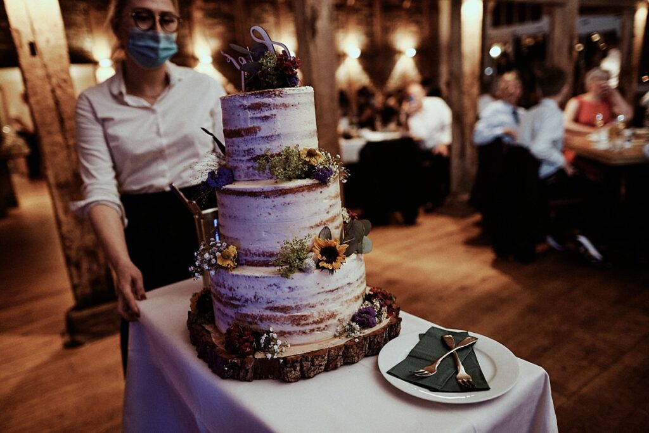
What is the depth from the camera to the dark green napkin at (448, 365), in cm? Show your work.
Edges: (387, 372), (490, 388)
Physical size parallel to the image plane: about 26.8 cm
Size in the image = sqrt((490 - 387)^2 + (388 - 372)^2) = 104 px
Focal length: about 440 px
Depth = focal length * physical size / size in the image = 440 * 26.8 / 104 = 113.4 cm
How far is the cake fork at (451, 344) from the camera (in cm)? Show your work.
Edges: (444, 334), (468, 388)
Physical size parallel to the image plane: about 14.4 cm
Size in the image = sqrt((468 - 444)^2 + (388 - 334)^2) = 59 px
Depth = focal length * physical size / size in the image = 440 * 14.4 / 59 = 107.4 cm
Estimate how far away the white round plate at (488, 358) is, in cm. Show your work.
Edges: (379, 370), (520, 367)
Physical size parallel to the image plane: about 35.6 cm
Size in the image = sqrt((520 - 379)^2 + (370 - 367)^2) = 141 px
Depth = focal length * physical size / size in the image = 440 * 35.6 / 141 = 111.1 cm
